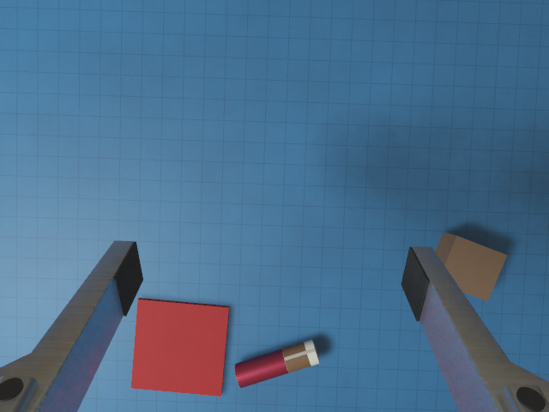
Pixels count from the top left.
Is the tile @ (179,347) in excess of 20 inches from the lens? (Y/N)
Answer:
N.
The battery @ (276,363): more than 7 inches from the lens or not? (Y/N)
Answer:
Y.
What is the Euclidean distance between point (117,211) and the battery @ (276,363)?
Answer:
5.2 inches.
